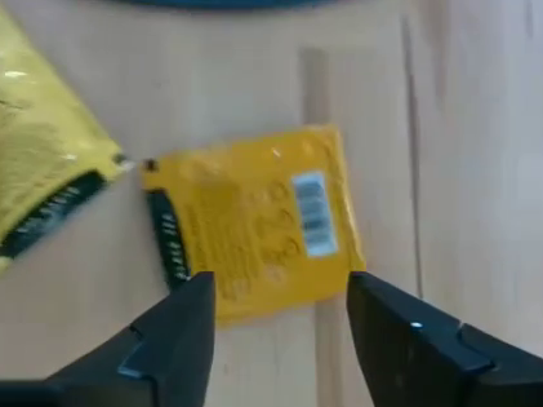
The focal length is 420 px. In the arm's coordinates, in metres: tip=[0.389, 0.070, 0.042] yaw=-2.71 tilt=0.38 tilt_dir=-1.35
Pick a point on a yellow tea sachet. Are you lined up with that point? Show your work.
Yellow tea sachet: pixel (53, 158)
Spot straight below the gripper: (266, 274)
Offset right in the picture ≈ -0.076 m
Offset up in the picture ≈ 0.041 m
Picture right, in the arm's axes = (cos(yaw), sin(yaw)) = (cos(-2.71), sin(-2.71)) = (-0.908, -0.418)
Picture up, in the arm's axes = (-sin(yaw), cos(yaw)) = (0.418, -0.908)
Move = offset right * picture right + offset up * picture up = -0.076 * (-0.908, -0.418) + 0.041 * (0.418, -0.908) = (0.086, -0.005) m
New position = tip + move = (0.389, 0.070) + (0.086, -0.005) = (0.475, 0.065) m
Distance to move = sqrt(0.086^2 + (-0.005)^2) = 0.086 m
Lined up (within 0.02 m)? 0.086 >= 0.02, so no
